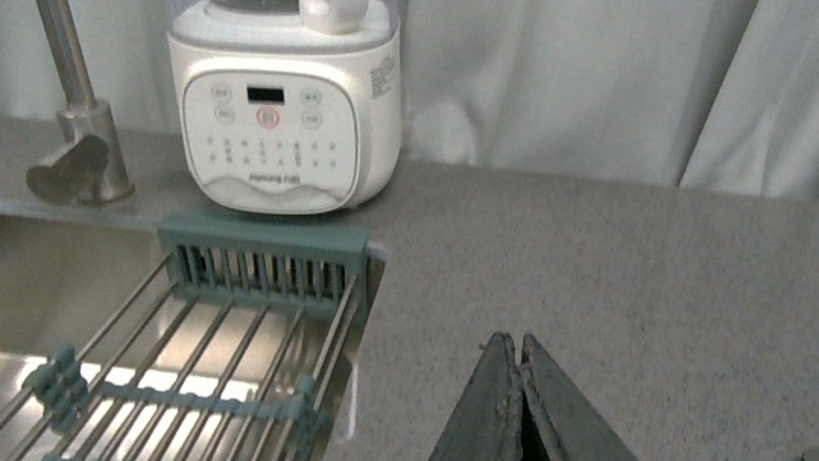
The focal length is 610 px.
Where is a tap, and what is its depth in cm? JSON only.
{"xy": [87, 171], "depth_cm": 53.2}
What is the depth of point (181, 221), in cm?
56.2
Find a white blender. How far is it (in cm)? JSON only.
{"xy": [316, 8], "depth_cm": 50.2}
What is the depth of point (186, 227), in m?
0.554
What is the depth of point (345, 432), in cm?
38.0
